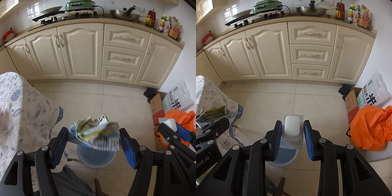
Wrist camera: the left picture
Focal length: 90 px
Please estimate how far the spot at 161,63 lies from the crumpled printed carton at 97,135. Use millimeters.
1050 mm
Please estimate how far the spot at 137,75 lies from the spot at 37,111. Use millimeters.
1018 mm
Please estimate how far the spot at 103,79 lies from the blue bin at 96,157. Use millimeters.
827 mm
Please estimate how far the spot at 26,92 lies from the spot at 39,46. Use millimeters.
839 mm
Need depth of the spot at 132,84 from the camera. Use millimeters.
1140 mm
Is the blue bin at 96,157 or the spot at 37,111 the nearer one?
The spot at 37,111
